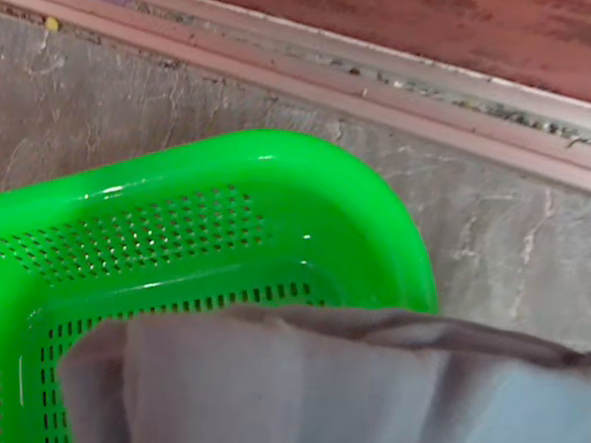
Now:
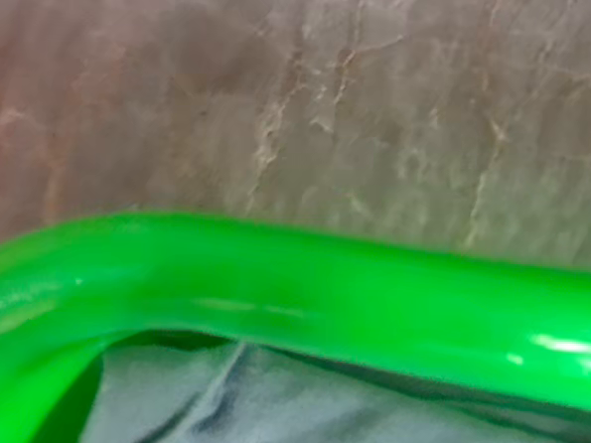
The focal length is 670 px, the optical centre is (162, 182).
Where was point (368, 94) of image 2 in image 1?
hidden
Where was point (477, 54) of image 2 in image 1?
hidden
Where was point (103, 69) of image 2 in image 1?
out of view
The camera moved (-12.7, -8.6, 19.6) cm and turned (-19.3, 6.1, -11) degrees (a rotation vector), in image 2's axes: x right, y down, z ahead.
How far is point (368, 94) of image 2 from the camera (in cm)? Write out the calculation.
Match in image 1: hidden, so can't triangulate
Depth by eye ≈ 18.5 cm
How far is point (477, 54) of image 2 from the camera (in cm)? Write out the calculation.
Match in image 1: hidden, so can't triangulate
Depth by eye ≈ 17.8 cm
